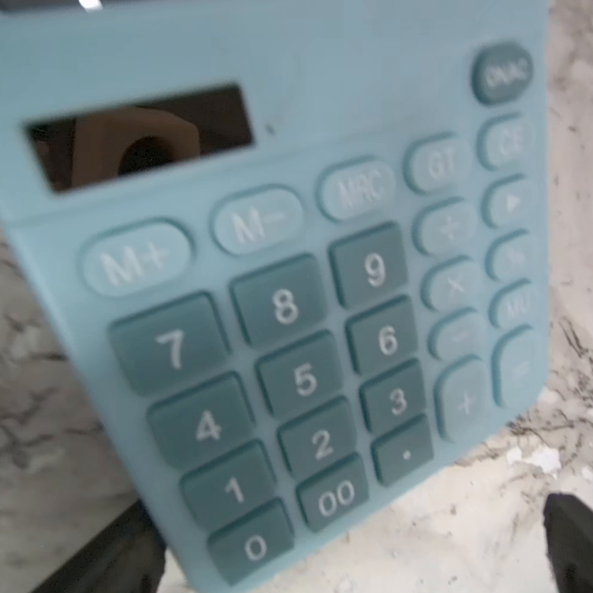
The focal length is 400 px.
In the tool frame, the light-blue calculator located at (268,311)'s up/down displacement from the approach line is 5 centimeters up.
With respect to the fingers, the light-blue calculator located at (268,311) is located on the left.
